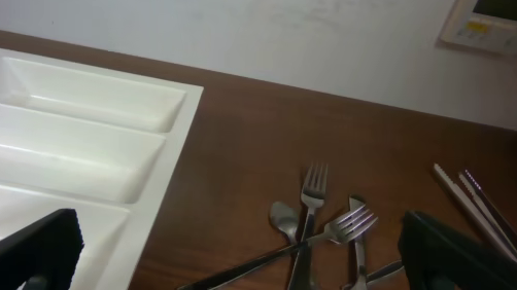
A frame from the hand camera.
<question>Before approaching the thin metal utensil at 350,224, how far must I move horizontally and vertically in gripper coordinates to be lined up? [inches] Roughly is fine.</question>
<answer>It's 5 inches to the right and 7 inches down.</answer>
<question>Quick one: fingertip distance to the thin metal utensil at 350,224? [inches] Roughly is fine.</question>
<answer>That's about 11 inches.</answer>
